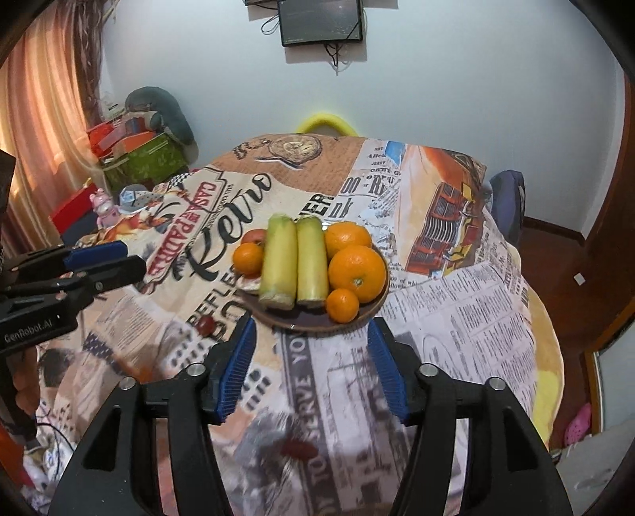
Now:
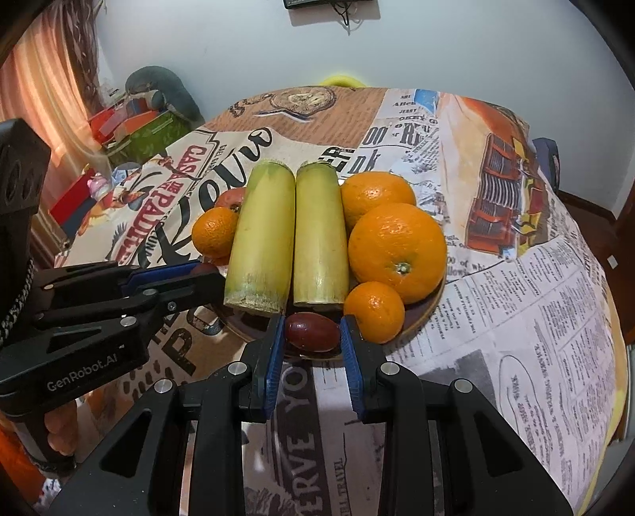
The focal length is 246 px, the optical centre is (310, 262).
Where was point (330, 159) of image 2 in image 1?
[316, 204]
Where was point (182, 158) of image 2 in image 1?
[196, 192]
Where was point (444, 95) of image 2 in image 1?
[410, 147]
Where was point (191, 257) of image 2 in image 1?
[219, 273]
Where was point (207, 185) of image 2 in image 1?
[224, 219]
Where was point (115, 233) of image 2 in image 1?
[145, 251]
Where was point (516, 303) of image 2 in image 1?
[437, 305]
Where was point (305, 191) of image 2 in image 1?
[303, 238]
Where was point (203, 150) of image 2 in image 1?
[214, 186]
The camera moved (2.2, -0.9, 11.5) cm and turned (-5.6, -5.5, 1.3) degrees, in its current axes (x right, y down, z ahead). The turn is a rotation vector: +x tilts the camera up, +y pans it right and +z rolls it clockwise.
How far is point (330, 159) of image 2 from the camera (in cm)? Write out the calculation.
Same point in image 1: (316, 204)
Lens distortion: too large to triangulate
Depth ≈ 30.7 cm
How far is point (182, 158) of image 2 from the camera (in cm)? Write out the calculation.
Same point in image 1: (196, 192)
Lens distortion: too large to triangulate
Depth ≈ 35.4 cm
